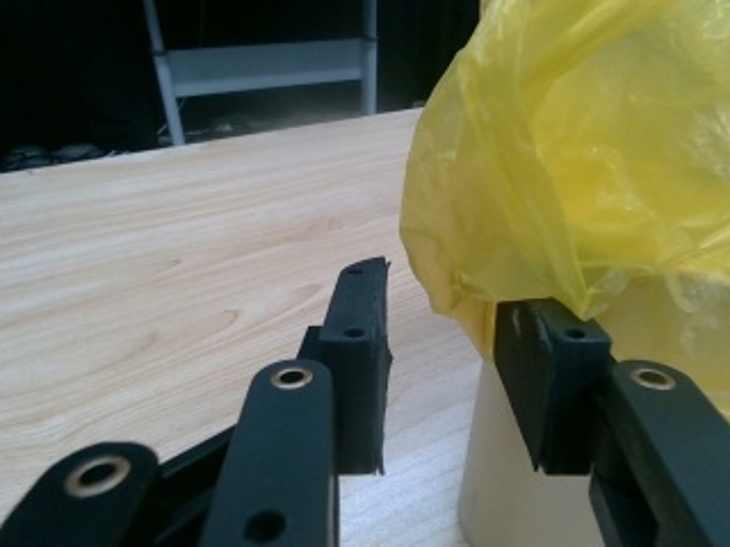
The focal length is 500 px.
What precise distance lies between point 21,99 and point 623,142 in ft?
7.011

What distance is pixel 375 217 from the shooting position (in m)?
0.362

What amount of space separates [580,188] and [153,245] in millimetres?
297

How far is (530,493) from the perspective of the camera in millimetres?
130

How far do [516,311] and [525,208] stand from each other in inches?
0.74

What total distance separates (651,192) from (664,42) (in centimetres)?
3.0

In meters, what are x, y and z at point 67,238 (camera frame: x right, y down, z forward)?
(-0.193, -0.023, 0.333)

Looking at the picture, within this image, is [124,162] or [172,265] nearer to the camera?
[172,265]

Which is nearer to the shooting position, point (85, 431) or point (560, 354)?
point (560, 354)

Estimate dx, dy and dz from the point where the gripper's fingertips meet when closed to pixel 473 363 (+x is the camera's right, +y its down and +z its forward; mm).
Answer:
(39, 39, 139)

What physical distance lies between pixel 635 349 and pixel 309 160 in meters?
0.373

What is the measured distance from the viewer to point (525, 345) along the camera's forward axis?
3.26 inches

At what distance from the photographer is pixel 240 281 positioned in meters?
0.302

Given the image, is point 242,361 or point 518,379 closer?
point 518,379

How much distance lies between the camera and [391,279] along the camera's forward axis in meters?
0.306

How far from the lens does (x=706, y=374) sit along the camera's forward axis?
8.9cm

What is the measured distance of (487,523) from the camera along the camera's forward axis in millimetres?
163

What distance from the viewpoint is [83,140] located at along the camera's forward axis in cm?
186.3

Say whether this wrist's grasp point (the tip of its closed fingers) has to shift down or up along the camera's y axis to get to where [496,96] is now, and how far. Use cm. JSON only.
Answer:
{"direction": "up", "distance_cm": 3.7}

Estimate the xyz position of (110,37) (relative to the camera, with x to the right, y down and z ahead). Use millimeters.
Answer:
(-827, -771, 1662)

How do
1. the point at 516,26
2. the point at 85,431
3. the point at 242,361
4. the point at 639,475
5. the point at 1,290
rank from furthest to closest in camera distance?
the point at 1,290 > the point at 242,361 > the point at 85,431 > the point at 516,26 > the point at 639,475

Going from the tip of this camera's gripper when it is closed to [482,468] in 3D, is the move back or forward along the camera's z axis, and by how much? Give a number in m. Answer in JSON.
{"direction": "forward", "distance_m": 0.044}

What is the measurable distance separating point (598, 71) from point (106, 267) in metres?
0.298

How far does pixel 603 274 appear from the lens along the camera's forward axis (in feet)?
0.279

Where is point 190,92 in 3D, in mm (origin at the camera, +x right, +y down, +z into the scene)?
(-588, -615, 1714)

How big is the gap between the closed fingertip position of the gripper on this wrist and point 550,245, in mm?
37

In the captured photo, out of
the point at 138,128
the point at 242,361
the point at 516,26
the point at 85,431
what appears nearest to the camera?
the point at 516,26
